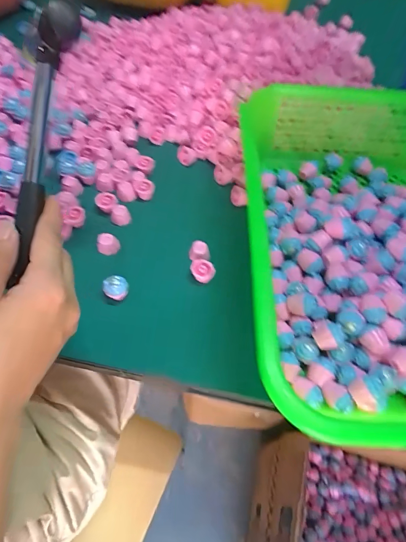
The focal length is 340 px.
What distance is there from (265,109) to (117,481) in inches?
20.07

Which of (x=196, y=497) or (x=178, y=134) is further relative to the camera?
(x=196, y=497)

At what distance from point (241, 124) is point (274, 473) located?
64.6 centimetres

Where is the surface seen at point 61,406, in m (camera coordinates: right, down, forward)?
(-0.151, 0.144, 0.358)

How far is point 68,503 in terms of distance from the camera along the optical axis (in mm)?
336

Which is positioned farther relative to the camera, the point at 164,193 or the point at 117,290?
the point at 164,193

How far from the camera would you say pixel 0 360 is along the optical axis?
18.2 centimetres

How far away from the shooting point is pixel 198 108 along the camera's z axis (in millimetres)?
422

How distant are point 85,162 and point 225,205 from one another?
0.163 metres

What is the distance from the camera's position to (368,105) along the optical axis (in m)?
0.390

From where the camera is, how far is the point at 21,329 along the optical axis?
0.613 ft

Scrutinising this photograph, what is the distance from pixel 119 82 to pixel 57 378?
0.387 m

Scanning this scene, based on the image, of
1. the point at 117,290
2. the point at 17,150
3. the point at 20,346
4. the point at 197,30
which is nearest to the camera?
the point at 20,346

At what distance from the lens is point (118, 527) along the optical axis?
1.407 ft

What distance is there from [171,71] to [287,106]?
0.612 ft

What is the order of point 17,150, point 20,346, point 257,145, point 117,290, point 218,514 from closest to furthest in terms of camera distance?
point 20,346 → point 117,290 → point 17,150 → point 257,145 → point 218,514

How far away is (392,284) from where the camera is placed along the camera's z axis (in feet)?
0.978

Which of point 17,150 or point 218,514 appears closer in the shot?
point 17,150

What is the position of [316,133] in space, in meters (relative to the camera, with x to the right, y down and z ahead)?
(0.138, -0.168, 0.410)

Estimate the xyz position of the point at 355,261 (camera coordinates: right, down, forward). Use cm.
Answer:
(14.3, -0.9, 31.5)

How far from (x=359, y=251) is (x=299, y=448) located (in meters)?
0.503

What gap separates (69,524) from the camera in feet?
1.117

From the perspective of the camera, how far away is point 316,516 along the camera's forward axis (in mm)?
586
